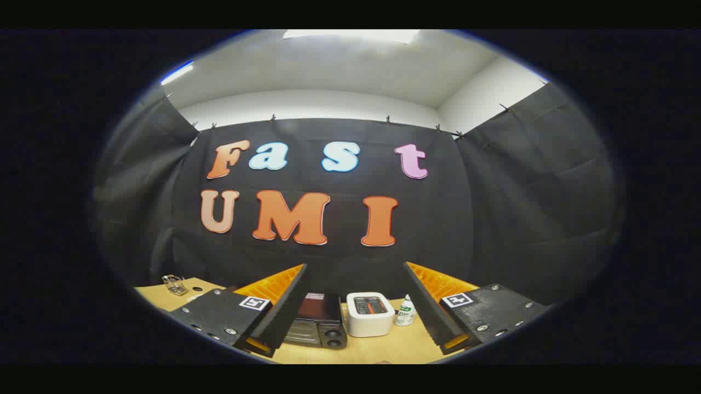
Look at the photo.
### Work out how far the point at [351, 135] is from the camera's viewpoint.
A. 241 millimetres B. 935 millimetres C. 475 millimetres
B.

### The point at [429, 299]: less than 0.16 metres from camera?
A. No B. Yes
B.

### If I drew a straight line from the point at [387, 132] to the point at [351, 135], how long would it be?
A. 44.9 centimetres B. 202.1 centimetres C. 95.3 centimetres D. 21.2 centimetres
D.

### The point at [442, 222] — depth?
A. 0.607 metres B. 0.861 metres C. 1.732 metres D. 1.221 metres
B.

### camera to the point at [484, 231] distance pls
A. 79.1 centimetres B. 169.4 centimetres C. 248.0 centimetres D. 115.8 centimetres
A.

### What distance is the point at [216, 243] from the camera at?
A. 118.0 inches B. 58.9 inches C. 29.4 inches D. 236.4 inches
C.

